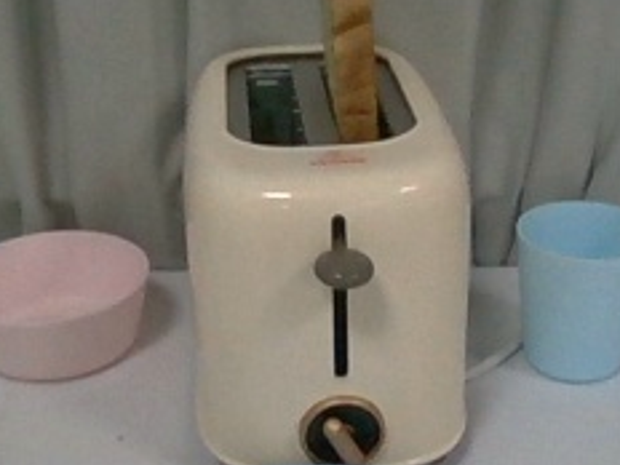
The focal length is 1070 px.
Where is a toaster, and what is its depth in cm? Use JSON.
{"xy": [324, 241], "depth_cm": 44.9}
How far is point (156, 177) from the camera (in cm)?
66.8
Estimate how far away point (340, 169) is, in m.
0.455
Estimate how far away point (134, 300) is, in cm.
62.0
